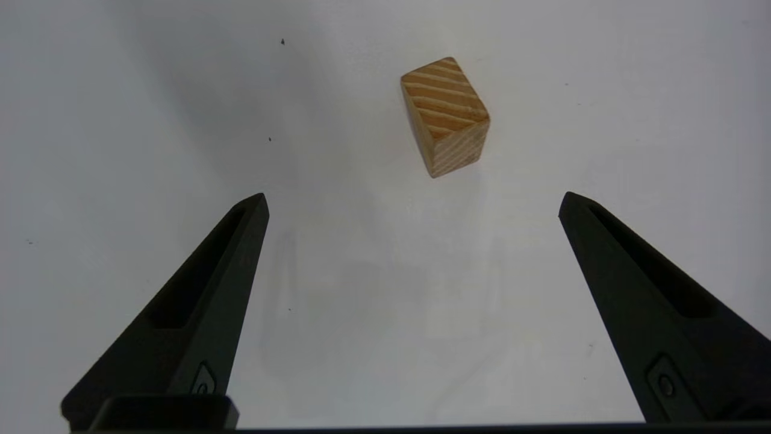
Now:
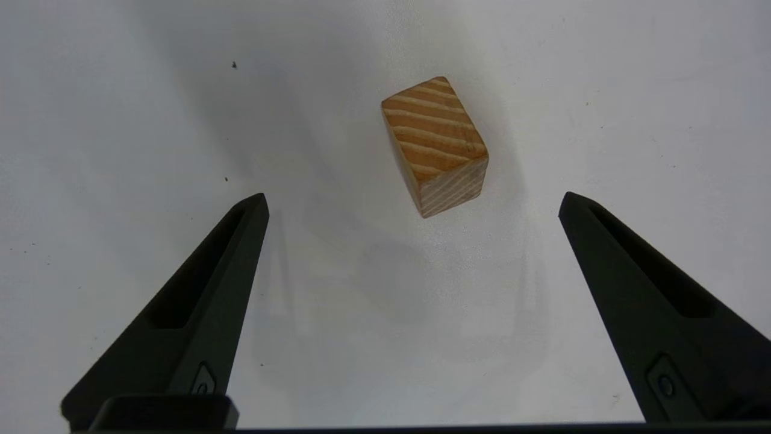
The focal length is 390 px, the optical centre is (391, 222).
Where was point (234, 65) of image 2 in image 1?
[282, 41]
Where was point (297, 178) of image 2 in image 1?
[329, 140]
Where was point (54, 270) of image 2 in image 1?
[119, 217]
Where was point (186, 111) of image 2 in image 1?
[240, 79]
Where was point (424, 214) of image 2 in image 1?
[433, 174]
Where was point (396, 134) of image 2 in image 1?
[414, 102]
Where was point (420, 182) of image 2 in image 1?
[435, 140]
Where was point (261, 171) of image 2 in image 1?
[299, 133]
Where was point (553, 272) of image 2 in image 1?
[540, 230]
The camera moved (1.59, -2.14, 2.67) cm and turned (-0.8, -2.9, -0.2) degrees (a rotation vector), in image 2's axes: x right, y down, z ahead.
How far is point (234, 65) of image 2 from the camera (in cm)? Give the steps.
Same point in image 1: (282, 41)
Lens distortion: small
Corrected for the turn = (282, 41) rotated by (0.8, 2.9, 0.2) degrees = (303, 36)
Shift in x = 303 - 234 = 69 px
Pixels from centre = 303 - 391 = -88 px
Depth = (focal length * move right - pixels from centre * move ahead) / shift = (390 * 1.59 - (-88) * 2.67) / 69 = (620.1 - (-234.96)) / 69 = 855.06 / 69 = 12.4 cm
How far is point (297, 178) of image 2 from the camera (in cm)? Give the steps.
Same point in image 1: (329, 140)
Lens distortion: small
Corrected for the turn = (329, 140) rotated by (0.8, 2.9, 0.2) degrees = (349, 135)
Shift in x = 349 - 297 = 52 px
Pixels from centre = 349 - 391 = -42 px
Depth = (focal length * move right - pixels from centre * move ahead) / shift = (390 * 1.59 - (-42) * 2.67) / 52 = (620.1 - (-112.14)) / 52 = 732.24 / 52 = 14.1 cm
